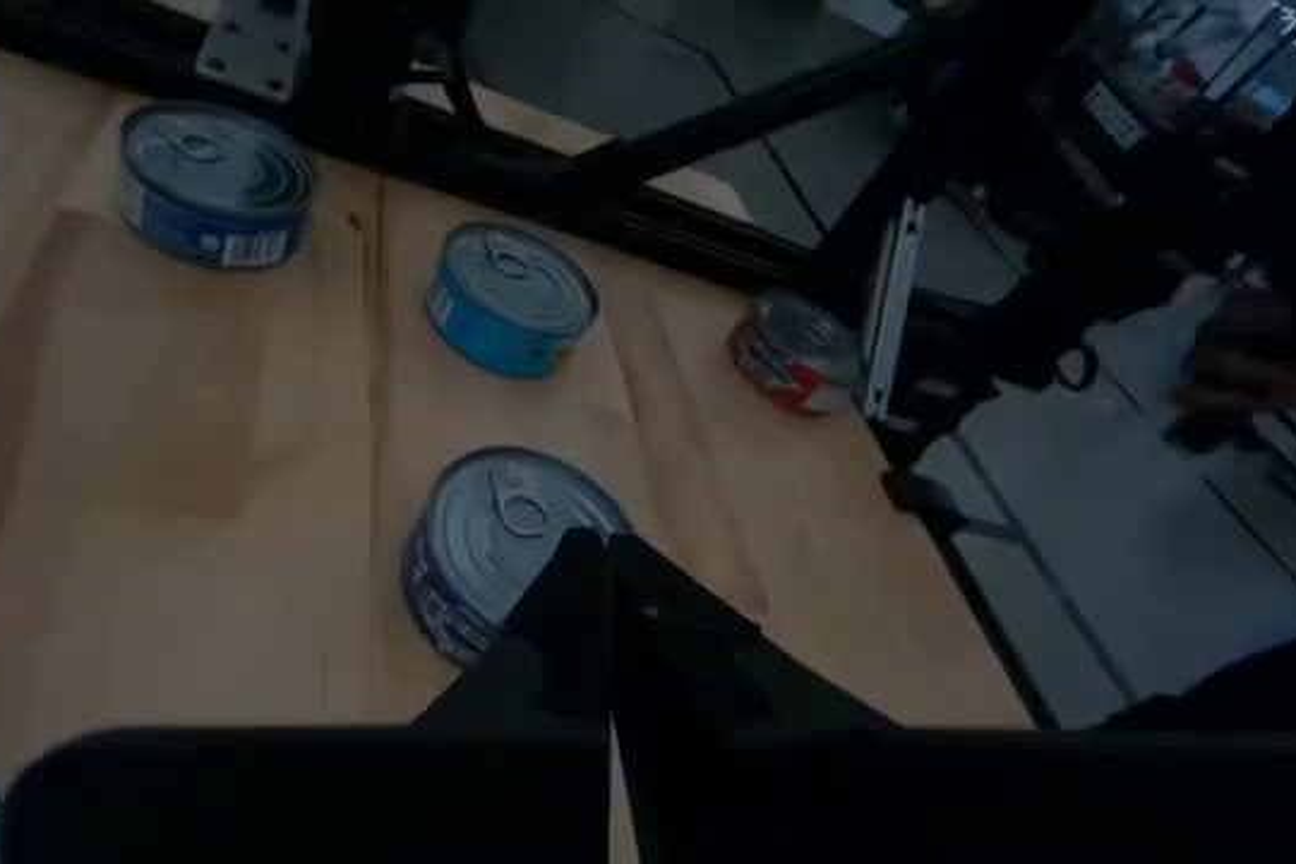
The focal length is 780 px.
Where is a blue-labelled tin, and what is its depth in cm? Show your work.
Location: (512, 303)
Endpoints: (438, 267), (580, 338)
Span in the image = √((580 − 438)² + (338 − 267)²) = 159 px
Real span ≈ 7.7 cm
Distance from the camera = focal length × real span / span in the image = 780 × 7.7 / 159 = 37.8 cm
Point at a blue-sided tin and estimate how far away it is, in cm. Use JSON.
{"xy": [219, 178], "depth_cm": 34.3}
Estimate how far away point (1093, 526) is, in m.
2.587
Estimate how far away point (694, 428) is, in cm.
42.8
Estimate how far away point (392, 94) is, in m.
0.448
